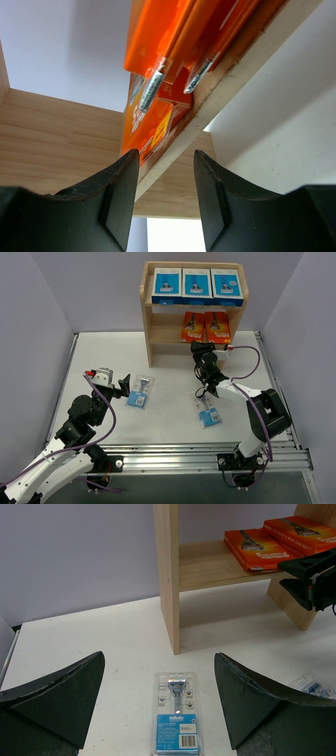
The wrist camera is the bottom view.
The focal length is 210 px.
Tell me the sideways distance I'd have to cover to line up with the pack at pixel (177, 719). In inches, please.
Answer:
For the pack at pixel (177, 719): 1.0 in to the right.
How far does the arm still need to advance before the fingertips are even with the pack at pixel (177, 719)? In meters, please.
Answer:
About 0.046 m.
